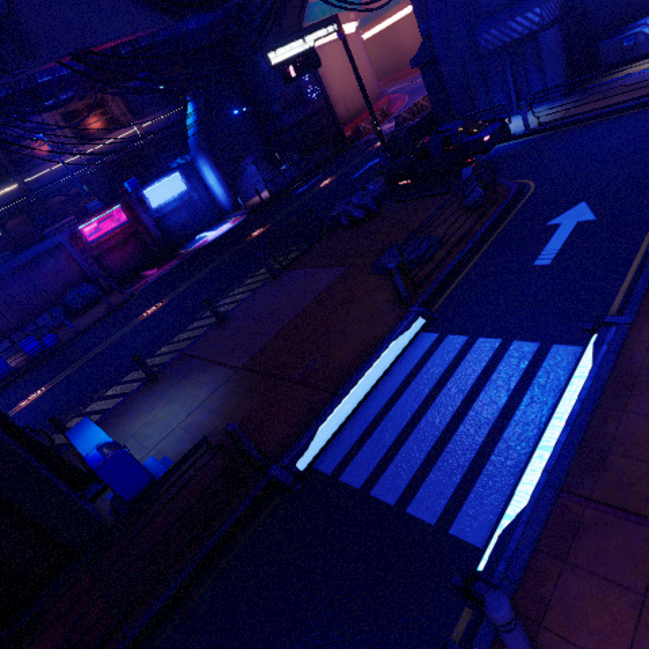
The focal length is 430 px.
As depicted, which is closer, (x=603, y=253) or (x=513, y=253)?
(x=603, y=253)

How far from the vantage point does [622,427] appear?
5344mm

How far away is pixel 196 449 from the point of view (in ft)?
23.2

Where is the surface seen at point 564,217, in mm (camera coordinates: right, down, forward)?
(6023, -2692, 10680)

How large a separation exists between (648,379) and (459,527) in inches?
128

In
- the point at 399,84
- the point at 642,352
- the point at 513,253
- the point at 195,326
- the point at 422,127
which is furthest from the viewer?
the point at 399,84

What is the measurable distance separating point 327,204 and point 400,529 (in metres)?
19.5

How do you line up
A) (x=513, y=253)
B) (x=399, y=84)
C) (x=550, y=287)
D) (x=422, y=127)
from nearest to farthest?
(x=550, y=287), (x=513, y=253), (x=422, y=127), (x=399, y=84)

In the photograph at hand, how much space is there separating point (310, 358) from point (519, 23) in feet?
59.9

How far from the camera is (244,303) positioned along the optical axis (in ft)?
51.4

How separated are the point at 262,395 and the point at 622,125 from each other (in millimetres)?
14226

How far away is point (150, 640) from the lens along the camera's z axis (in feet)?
20.5

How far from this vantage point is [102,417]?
13.1m

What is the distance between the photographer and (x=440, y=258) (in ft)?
37.6

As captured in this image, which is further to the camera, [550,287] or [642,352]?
[550,287]

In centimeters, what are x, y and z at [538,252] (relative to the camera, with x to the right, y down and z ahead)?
(498, -168, 991)

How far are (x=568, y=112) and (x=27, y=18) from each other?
58.3 ft

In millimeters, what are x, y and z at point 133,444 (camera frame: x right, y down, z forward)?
(-4730, 2970, 10860)

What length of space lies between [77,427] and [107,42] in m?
10.3

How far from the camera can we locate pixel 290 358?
1075 centimetres

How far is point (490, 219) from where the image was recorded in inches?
474

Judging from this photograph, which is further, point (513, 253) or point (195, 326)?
point (195, 326)

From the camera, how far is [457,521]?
5.57 m
